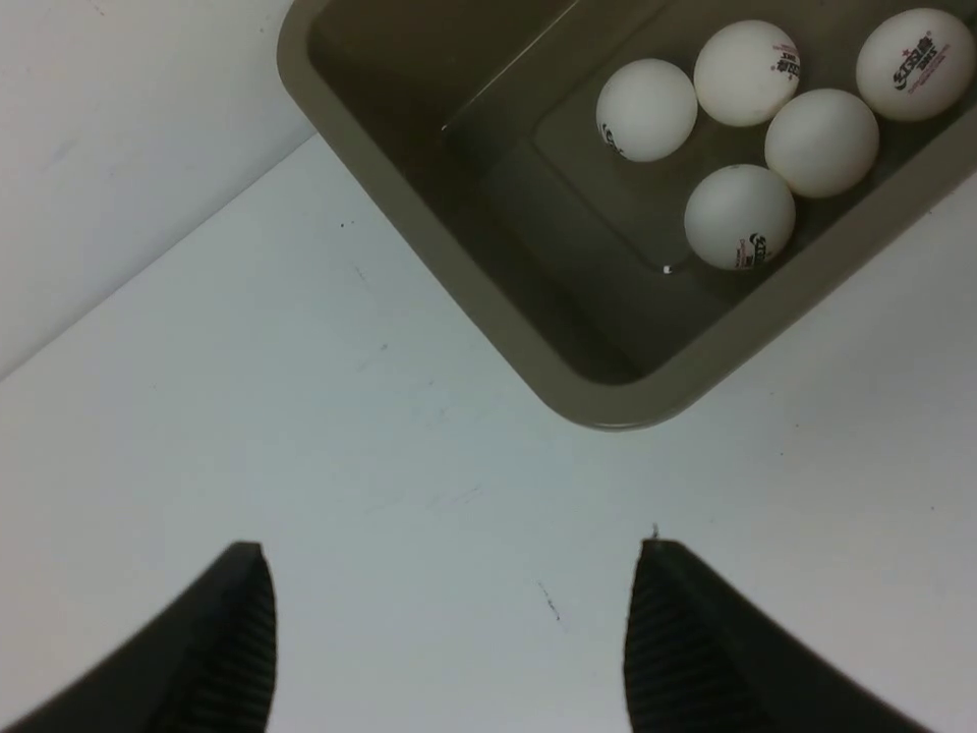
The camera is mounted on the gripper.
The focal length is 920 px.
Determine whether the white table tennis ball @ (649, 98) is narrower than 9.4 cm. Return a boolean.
true
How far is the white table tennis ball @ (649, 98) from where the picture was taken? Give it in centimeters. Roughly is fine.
36 cm
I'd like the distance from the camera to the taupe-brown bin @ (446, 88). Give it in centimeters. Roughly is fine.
41 cm
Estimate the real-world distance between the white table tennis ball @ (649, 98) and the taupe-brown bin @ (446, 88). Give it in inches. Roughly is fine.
4 in
